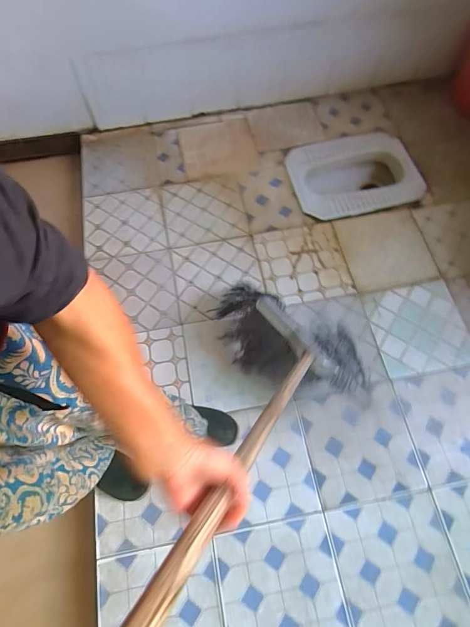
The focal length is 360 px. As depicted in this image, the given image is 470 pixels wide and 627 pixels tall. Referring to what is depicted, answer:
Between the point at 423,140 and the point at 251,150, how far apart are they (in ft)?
2.491

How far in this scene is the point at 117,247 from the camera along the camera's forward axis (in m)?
1.294

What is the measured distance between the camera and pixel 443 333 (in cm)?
113.5

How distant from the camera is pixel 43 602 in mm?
968

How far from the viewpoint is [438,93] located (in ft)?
4.890

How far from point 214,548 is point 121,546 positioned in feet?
0.788

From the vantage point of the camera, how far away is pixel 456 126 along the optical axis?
1498 millimetres

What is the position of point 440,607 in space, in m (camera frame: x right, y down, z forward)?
(0.494, 0.706, 0.854)

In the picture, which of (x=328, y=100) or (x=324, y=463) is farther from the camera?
(x=328, y=100)

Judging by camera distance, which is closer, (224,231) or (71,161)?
(224,231)

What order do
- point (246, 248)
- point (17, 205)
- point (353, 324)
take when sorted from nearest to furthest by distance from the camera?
point (17, 205) < point (353, 324) < point (246, 248)

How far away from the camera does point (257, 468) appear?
3.253 ft

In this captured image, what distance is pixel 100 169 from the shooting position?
4.851 ft

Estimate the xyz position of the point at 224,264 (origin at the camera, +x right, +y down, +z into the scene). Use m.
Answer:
(-0.039, -0.171, 1.257)

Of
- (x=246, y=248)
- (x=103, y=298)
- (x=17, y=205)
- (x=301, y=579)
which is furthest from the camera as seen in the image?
(x=246, y=248)

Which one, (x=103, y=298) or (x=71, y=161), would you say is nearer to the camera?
(x=103, y=298)

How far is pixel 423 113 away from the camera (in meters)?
1.529

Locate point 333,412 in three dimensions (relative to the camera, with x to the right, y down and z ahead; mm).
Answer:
(287, 289, 1037)

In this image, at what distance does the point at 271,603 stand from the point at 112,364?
886 mm

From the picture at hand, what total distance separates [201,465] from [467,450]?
945 millimetres

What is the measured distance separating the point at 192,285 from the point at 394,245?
0.729 m

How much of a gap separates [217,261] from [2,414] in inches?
36.45

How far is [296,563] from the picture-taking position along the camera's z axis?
904 millimetres
